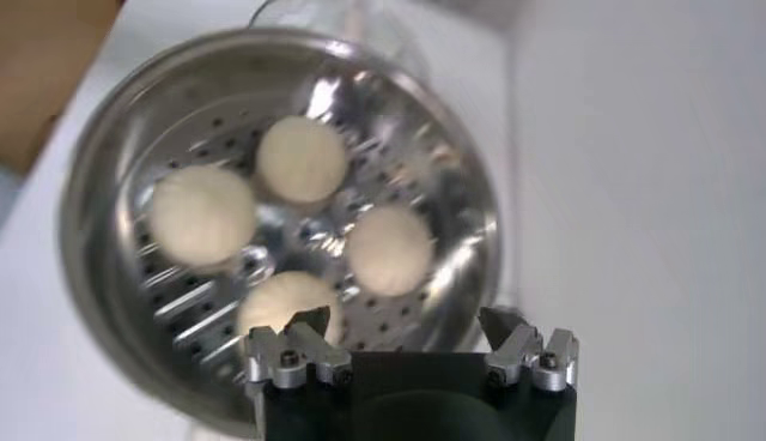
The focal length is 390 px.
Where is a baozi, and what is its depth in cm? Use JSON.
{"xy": [301, 158], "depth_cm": 31.4}
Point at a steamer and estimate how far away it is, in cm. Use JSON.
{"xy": [460, 204], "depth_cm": 35.6}
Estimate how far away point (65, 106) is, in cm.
113.3
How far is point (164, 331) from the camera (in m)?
0.28
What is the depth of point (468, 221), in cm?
34.3
